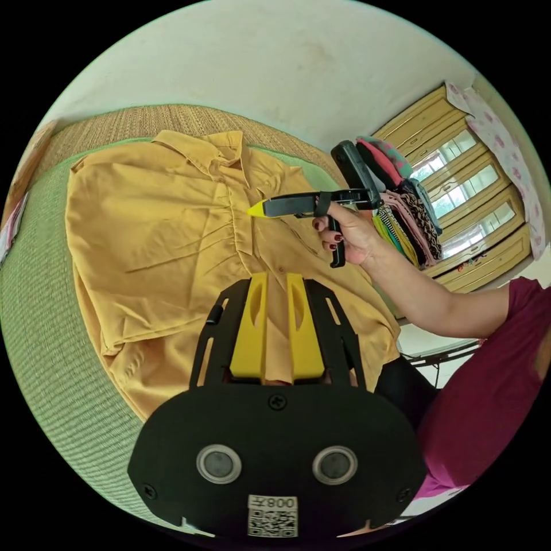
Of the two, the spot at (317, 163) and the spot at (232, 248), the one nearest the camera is the spot at (232, 248).
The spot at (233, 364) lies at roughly 6.3 cm from the camera.
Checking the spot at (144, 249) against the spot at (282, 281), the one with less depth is the spot at (144, 249).
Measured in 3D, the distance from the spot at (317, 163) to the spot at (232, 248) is 75.3 cm.
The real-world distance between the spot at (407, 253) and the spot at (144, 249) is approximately 86.9 cm.
